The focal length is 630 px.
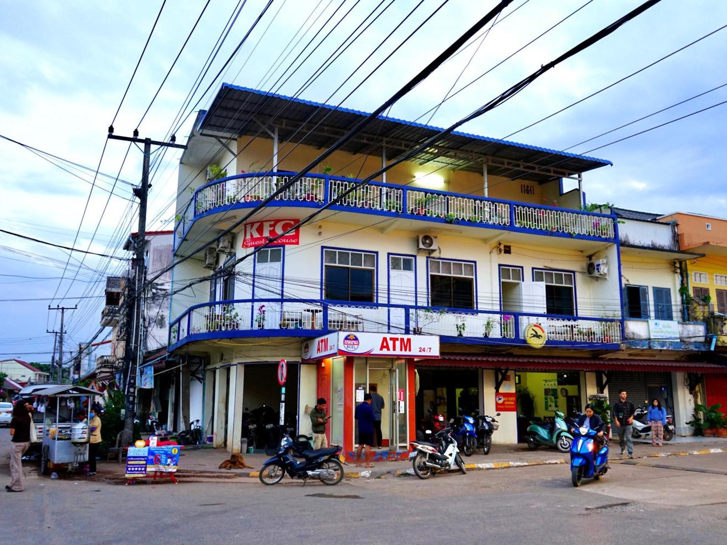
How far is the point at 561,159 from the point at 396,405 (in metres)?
12.1

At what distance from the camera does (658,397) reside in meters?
24.1

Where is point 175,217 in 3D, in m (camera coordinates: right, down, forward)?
(-7.16, -2.11, 24.11)

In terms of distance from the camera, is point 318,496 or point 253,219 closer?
point 318,496

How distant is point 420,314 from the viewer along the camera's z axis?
19.7 meters

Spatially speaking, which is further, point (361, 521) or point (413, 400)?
point (413, 400)

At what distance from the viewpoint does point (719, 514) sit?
8.57 m

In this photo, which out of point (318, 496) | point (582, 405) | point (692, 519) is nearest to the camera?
point (692, 519)

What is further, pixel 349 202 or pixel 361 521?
pixel 349 202

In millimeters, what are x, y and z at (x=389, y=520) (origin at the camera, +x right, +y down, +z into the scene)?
(352, 3391, 8598)

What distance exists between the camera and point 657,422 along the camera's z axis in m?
19.5

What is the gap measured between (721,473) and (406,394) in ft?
25.4

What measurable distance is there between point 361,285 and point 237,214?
447 centimetres

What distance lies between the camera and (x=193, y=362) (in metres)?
24.4

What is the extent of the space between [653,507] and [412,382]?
8.97 m

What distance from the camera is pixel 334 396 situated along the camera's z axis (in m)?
18.0

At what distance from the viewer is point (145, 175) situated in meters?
20.2

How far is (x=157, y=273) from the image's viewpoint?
2933 cm

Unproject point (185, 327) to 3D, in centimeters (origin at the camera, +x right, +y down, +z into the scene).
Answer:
(-576, 177, 2043)

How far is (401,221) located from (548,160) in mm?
7521

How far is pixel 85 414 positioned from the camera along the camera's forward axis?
51.1 feet

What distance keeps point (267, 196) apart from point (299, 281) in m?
2.73

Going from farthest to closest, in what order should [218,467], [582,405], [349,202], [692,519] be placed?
[582,405] > [349,202] > [218,467] > [692,519]
